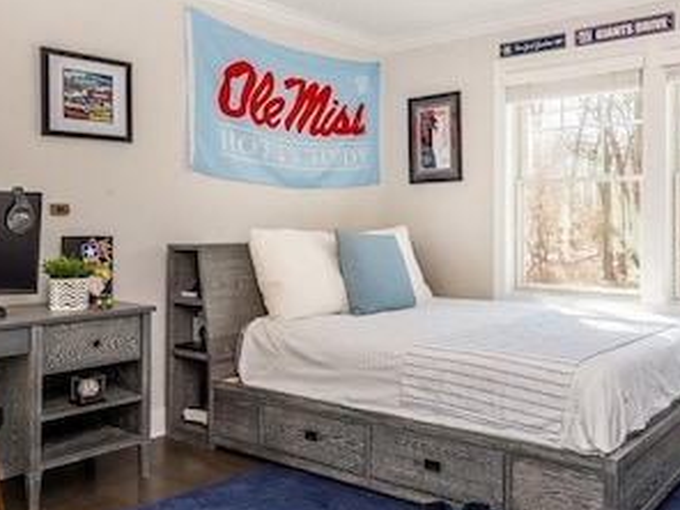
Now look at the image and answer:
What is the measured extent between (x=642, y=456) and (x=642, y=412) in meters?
0.15

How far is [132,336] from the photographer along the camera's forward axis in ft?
10.6

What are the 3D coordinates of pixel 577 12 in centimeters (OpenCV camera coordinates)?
(142, -146, 378)

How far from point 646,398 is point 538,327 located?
680 mm

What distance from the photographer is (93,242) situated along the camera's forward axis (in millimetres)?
3583

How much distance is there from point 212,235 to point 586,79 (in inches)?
94.1

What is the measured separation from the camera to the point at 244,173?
4233 mm

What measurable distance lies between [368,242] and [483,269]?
974 mm

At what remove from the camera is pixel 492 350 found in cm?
260

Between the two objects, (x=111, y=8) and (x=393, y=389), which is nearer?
(x=393, y=389)

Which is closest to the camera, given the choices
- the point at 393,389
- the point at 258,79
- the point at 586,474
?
the point at 586,474

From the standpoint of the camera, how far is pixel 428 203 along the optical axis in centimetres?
471

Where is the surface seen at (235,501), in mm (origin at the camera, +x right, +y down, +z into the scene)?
(-393, 1003, 2984)

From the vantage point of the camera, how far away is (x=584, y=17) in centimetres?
377

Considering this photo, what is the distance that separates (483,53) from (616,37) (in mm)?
943

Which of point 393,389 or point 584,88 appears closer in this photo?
point 393,389

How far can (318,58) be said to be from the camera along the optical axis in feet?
14.8

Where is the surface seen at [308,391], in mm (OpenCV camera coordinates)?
(-113, 614, 3204)

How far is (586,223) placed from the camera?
3.97 metres

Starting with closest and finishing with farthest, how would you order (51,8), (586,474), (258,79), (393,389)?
(586,474), (393,389), (51,8), (258,79)

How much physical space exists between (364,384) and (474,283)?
173 centimetres

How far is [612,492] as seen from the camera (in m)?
2.14

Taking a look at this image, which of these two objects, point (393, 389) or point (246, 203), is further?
point (246, 203)
